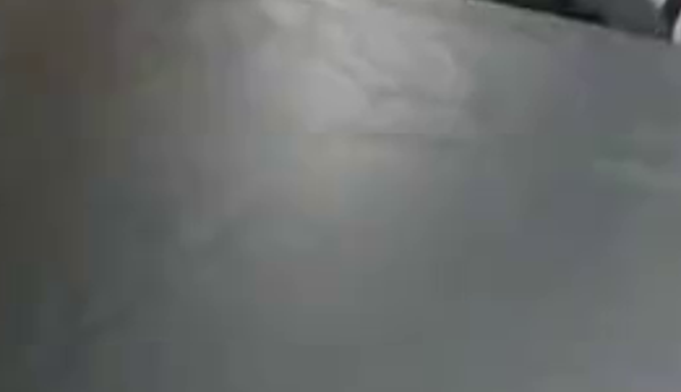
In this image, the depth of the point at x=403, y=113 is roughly 0.42 meters.
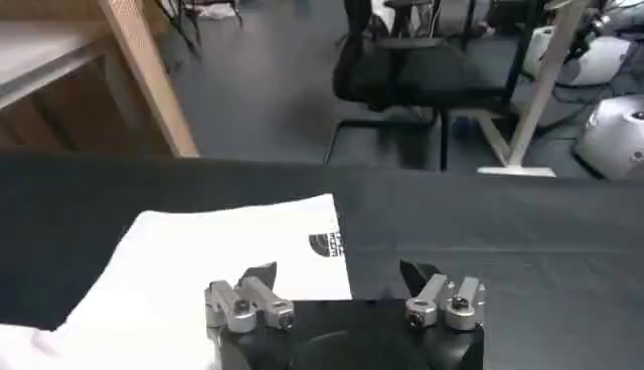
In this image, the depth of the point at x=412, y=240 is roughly 0.28 meters.
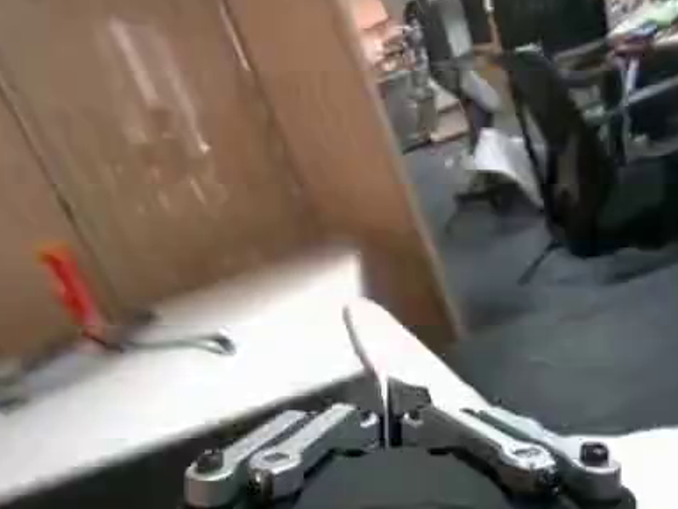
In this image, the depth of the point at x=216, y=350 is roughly 0.91 meters.
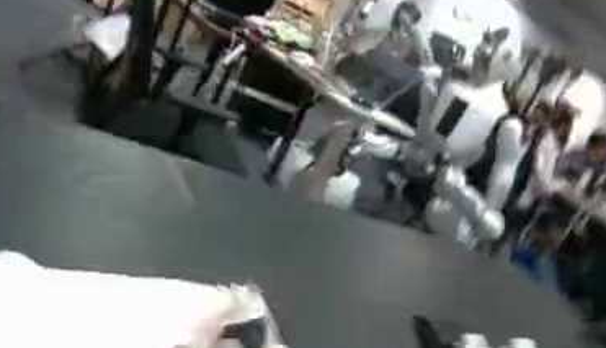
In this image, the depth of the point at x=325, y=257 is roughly 0.52 meters.
